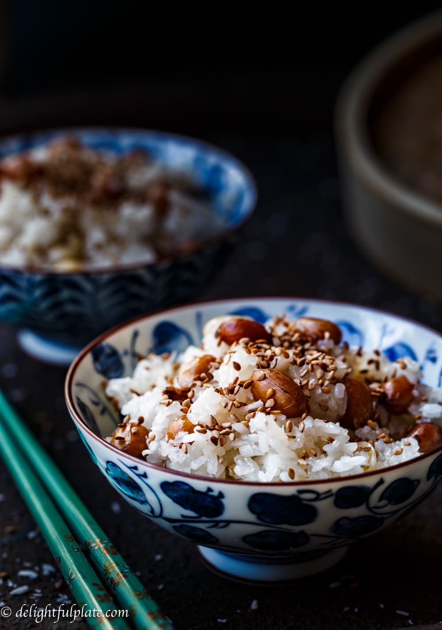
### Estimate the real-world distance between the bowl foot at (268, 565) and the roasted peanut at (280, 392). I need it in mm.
The distance is about 54 mm.

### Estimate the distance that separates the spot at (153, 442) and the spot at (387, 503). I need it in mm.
Roughly 63 mm.

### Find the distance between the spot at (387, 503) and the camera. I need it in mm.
About 292 mm from the camera.

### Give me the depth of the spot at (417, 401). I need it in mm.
The camera is 332 mm from the spot at (417, 401).

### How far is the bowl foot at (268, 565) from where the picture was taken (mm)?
It's roughly 321 mm from the lens.

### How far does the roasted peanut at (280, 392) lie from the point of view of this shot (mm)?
The camera is 301 mm from the roasted peanut at (280, 392).

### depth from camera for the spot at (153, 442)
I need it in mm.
That's 304 mm.

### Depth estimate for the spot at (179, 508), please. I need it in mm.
Approximately 293 mm.

